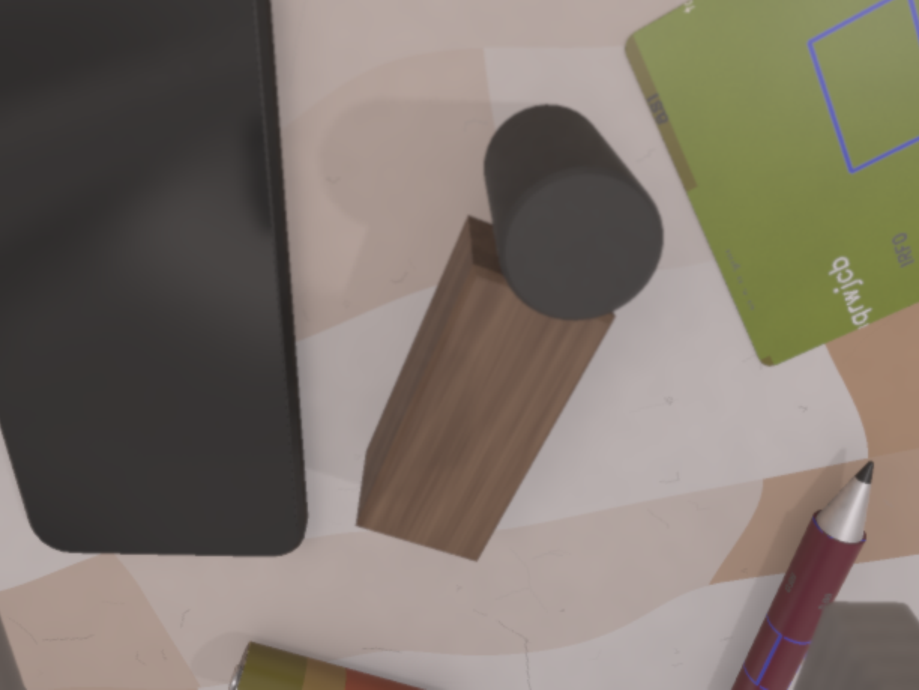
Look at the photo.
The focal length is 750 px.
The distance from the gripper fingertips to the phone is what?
110 mm
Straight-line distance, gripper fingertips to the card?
130 mm
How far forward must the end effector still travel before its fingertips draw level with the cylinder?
47 mm
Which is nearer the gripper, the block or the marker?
the block
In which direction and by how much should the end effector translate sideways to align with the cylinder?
right 23 mm
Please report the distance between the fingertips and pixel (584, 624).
148 mm
